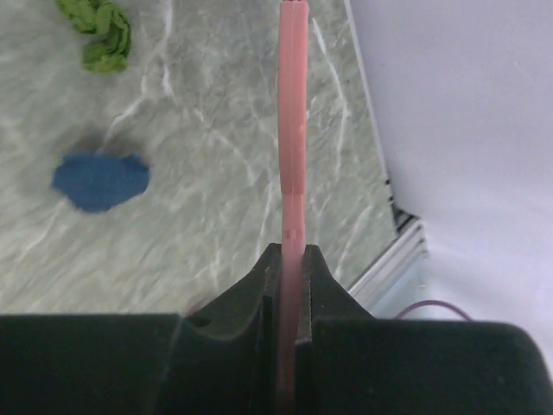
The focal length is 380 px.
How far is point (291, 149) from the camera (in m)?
0.129
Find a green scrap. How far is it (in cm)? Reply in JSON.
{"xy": [104, 19], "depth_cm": 20.6}
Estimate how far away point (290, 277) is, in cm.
10.7
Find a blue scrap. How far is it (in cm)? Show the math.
Position in the image: (98, 181)
Edge pixels: (53, 180), (147, 186)
Span in the image = √((147 - 53)² + (186 - 180)²) = 94 px
Physical span ≈ 5.5 cm
Depth = focal length · physical span / span in the image = 380 · 5.5 / 94 = 22.2 cm
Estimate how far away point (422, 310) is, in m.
0.645
